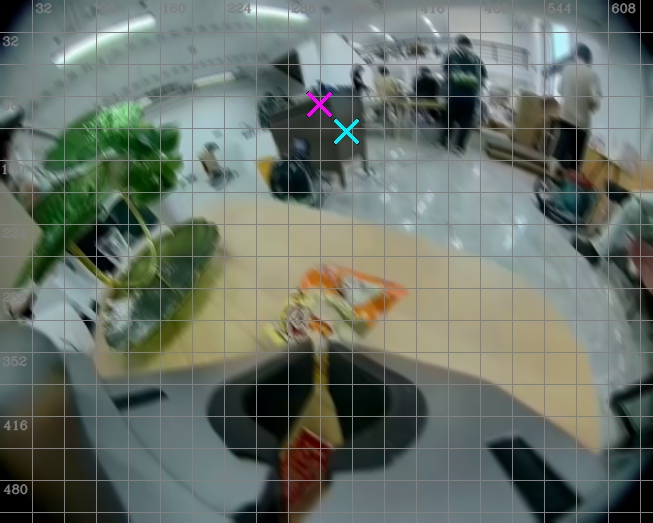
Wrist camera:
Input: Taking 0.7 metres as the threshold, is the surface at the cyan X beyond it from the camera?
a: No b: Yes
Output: b: Yes
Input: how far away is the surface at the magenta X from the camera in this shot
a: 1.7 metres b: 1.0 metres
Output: b: 1.0 metres
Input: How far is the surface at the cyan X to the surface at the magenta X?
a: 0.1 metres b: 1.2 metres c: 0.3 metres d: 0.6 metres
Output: c: 0.3 metres
